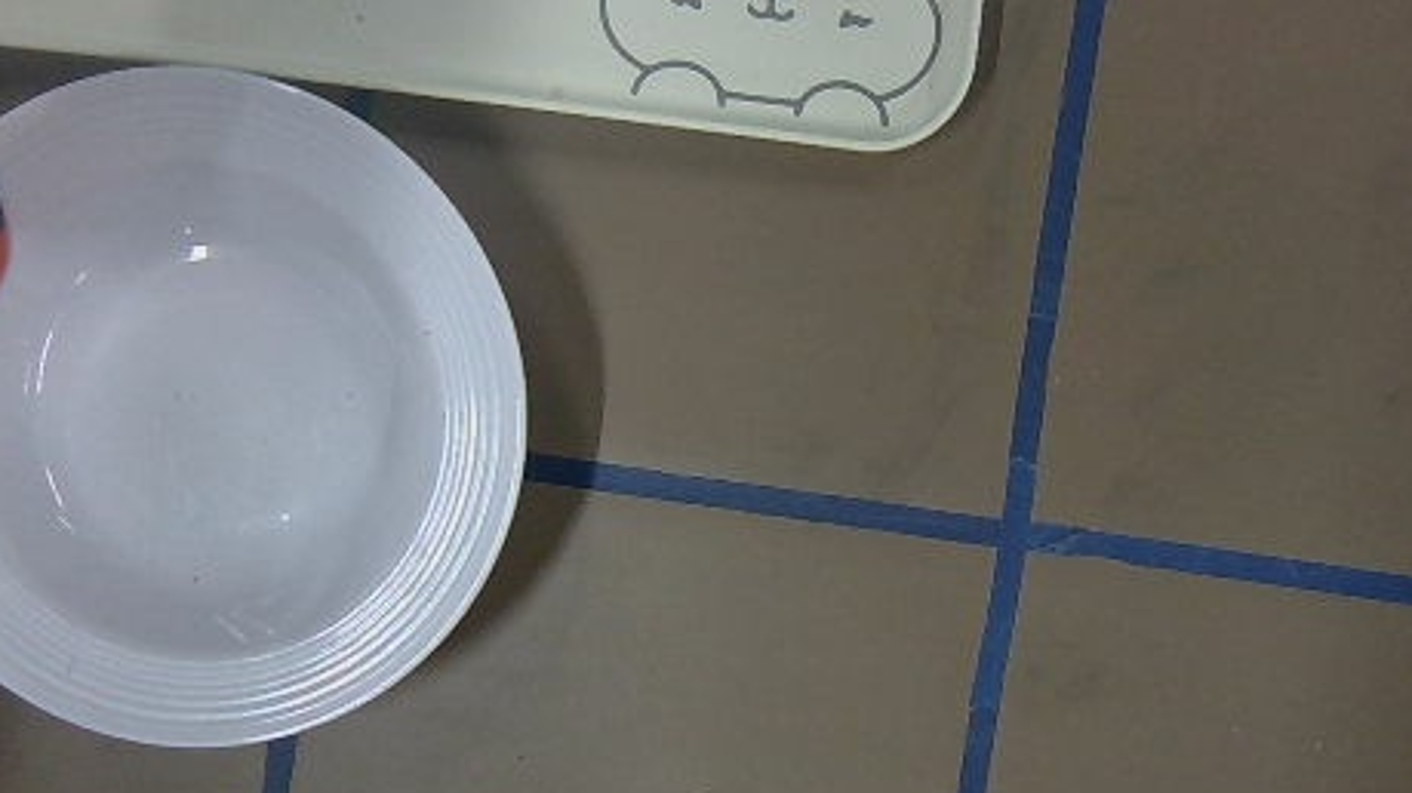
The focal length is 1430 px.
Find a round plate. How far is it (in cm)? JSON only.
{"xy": [226, 416], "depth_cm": 49.5}
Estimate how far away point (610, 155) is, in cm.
49.1
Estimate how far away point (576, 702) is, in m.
0.51
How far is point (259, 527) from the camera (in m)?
0.50
